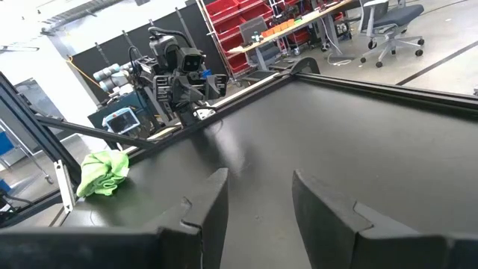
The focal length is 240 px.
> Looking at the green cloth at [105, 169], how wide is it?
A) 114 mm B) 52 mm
A)
